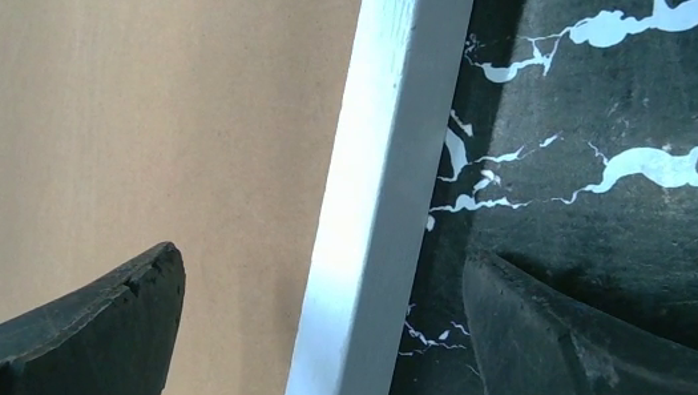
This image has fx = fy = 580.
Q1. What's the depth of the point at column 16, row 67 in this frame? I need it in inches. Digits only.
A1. 12.3

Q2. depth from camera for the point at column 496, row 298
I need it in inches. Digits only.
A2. 4.9

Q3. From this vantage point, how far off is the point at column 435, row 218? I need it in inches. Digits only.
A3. 6.4

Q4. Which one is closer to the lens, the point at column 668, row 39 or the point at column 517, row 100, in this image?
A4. point at column 668, row 39

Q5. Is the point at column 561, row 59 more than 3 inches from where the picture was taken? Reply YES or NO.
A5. YES.

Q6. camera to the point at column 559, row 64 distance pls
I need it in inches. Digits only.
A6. 5.5

